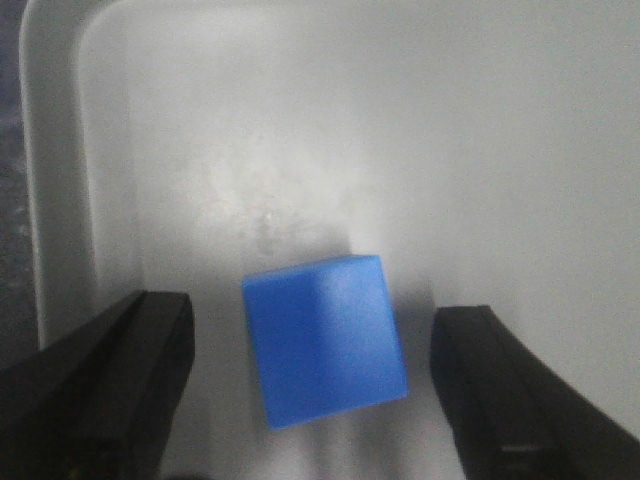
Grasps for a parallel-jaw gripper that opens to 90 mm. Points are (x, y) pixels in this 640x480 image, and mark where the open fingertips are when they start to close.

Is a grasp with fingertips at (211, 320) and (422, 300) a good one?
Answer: Yes

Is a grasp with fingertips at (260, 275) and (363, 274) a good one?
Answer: No

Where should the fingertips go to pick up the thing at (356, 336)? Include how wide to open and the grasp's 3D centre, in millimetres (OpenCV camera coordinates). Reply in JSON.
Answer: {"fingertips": [[220, 346], [417, 304]], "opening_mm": 59, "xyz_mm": [3, 33, 146]}

